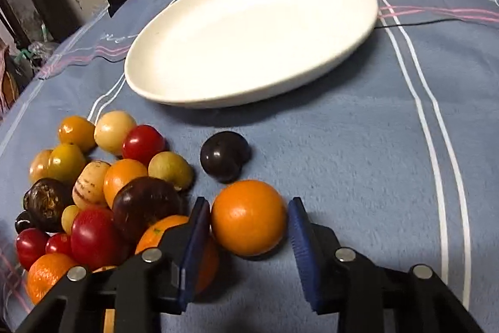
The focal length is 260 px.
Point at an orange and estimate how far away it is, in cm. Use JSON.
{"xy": [249, 217], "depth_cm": 10.9}
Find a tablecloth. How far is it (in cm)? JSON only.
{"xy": [382, 168], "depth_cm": 13.4}
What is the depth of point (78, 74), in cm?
34.1
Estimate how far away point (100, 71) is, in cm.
31.4
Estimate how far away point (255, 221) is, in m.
0.108
